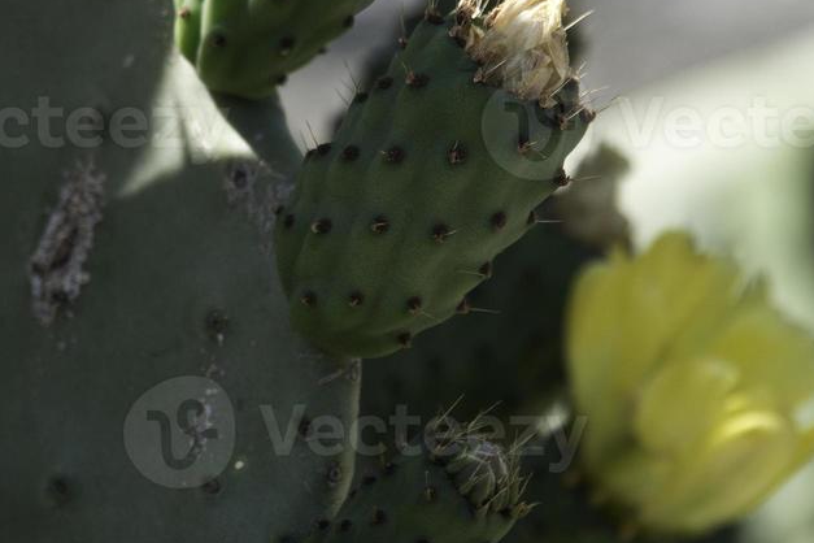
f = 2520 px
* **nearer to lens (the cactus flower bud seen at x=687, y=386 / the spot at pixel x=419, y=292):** The spot at pixel x=419, y=292
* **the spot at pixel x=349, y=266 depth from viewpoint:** 43.7 cm
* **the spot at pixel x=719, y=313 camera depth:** 53.9 cm
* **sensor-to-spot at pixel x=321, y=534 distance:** 44.6 cm
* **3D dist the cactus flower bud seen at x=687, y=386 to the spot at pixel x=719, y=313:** 2.1 cm
